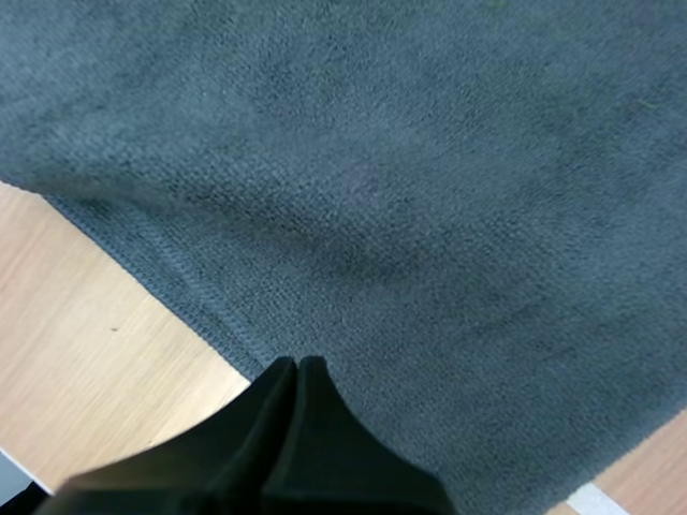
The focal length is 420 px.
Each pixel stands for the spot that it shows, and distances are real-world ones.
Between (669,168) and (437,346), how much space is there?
104 millimetres

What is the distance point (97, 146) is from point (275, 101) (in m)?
0.063

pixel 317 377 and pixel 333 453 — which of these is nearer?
pixel 333 453

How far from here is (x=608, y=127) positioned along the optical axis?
0.486 feet

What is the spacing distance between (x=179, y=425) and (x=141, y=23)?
0.158 meters

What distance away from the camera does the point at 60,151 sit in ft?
0.445

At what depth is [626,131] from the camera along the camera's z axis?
5.82 inches

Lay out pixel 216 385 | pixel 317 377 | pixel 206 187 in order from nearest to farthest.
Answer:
pixel 317 377
pixel 206 187
pixel 216 385

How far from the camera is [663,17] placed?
144 mm

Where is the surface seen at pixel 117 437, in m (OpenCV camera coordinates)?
(-0.095, 0.073, 0.172)

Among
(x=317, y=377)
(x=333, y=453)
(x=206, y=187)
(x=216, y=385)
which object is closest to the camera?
(x=333, y=453)

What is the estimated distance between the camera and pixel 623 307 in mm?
149

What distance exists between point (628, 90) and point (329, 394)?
14.9 cm

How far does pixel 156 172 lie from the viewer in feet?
0.443

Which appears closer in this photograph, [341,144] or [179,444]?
[179,444]

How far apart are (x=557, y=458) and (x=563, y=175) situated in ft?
0.347

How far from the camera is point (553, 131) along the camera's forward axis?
5.91 inches

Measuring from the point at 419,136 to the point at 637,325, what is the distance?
0.105m

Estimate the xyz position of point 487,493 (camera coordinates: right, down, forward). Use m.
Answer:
(0.054, 0.088, 0.157)

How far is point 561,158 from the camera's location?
150 mm

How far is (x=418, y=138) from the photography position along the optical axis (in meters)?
0.153

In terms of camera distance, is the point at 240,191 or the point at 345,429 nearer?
the point at 345,429

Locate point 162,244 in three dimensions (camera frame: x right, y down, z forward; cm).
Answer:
(-7.1, -0.7, 16.0)
